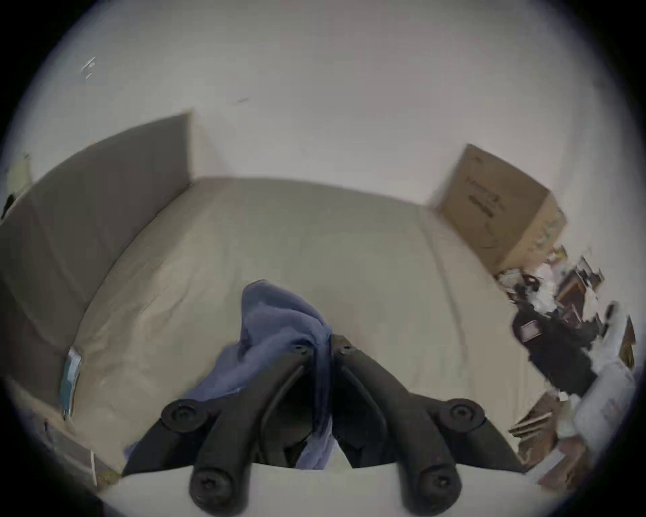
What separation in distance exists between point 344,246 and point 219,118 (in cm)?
84.0

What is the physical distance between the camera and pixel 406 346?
368mm

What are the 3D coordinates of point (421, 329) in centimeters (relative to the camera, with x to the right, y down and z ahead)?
(24.0, 16.9, 40.7)

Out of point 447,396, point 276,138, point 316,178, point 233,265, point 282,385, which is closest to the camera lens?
point 282,385

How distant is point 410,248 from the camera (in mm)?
649

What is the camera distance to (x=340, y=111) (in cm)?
70.3

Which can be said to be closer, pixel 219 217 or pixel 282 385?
pixel 282 385

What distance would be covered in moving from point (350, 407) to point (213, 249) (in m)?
0.515

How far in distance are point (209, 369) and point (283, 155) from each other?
906mm

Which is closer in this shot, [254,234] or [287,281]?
[287,281]

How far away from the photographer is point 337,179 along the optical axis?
3.100 feet

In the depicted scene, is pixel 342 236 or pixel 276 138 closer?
pixel 342 236

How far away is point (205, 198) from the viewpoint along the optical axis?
2.174 ft

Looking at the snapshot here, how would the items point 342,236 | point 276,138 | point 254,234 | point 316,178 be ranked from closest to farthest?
point 254,234, point 342,236, point 276,138, point 316,178

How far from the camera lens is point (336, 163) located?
88.8cm

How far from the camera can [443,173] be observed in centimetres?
93.1

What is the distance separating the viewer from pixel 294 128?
748mm

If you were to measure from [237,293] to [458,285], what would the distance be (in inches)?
26.93

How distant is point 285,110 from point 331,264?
731 mm

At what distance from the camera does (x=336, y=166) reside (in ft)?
2.944

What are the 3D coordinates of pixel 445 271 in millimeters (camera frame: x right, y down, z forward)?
(438, 44, 596)

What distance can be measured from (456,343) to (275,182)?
37.21 inches

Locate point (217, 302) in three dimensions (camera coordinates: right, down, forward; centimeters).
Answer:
(-22.5, 9.0, 36.1)
